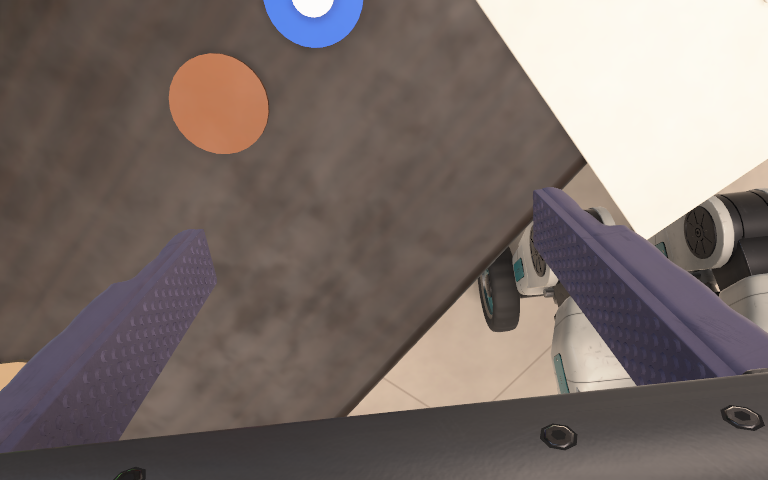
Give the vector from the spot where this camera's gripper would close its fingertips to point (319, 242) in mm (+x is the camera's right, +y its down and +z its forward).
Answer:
(-46, 3, 208)

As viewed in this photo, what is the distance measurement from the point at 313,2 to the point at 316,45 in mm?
27

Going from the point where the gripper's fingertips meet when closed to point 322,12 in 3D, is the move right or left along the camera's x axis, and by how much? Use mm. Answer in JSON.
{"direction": "left", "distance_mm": 35}

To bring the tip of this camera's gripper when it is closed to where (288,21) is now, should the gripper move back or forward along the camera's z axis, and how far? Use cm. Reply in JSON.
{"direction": "forward", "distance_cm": 14.0}

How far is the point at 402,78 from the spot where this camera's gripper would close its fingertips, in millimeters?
198

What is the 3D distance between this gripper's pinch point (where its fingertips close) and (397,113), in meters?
0.194

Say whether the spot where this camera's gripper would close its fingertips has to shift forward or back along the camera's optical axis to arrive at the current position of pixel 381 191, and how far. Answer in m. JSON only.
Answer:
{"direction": "forward", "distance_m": 0.193}

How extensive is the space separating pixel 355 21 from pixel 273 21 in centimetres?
5.5

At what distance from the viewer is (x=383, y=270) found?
42.7 cm

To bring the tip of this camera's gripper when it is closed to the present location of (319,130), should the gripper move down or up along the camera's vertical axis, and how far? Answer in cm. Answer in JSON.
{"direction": "up", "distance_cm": 7.9}

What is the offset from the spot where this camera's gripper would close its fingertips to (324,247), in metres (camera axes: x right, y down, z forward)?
(-0.042, 0.007, 0.210)

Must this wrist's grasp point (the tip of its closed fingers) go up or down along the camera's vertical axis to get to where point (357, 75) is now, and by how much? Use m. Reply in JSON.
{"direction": "up", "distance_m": 0.115}

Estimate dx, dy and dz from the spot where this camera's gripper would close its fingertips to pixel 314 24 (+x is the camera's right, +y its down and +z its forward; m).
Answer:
(-0.041, -0.143, 0.141)

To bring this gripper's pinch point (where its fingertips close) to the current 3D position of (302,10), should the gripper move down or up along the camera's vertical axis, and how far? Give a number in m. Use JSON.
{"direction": "up", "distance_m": 0.150}

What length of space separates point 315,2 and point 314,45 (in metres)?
0.027

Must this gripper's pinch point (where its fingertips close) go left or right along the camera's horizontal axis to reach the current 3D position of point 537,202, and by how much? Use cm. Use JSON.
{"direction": "right", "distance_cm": 6.3}

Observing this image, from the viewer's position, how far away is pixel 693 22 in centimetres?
35.6

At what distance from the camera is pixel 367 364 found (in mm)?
462

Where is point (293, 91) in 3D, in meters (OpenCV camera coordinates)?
(-0.064, -0.106, 0.372)

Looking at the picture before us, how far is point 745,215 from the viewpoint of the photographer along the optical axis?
78.1cm
